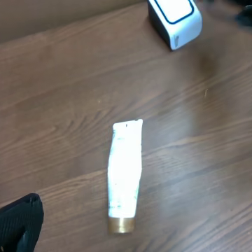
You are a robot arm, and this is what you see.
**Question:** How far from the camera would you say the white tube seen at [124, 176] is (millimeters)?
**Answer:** Approximately 437 mm

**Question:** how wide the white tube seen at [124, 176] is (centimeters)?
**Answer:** Approximately 6.5 cm

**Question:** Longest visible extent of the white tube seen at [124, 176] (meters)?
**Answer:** Approximately 0.219 m

